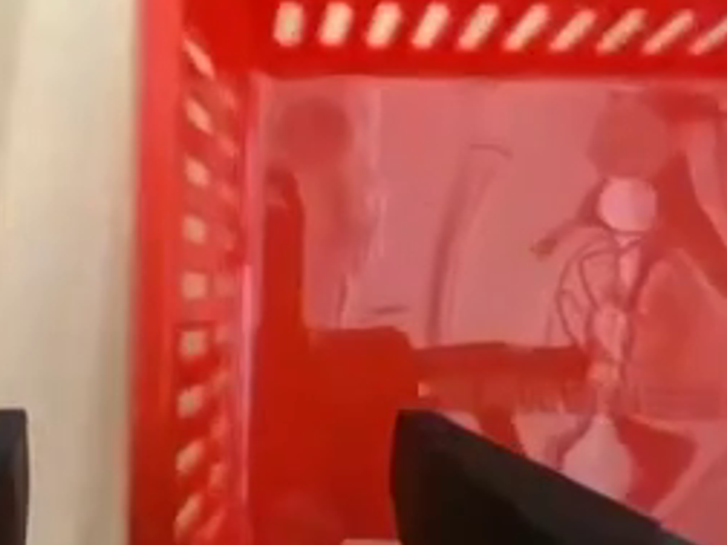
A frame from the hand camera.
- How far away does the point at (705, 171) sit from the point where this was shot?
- 169mm
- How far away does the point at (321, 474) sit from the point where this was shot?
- 157mm
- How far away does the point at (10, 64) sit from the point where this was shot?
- 150mm
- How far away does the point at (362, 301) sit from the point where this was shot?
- 159mm
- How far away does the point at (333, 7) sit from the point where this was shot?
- 137mm
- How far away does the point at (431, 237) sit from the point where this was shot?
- 161mm
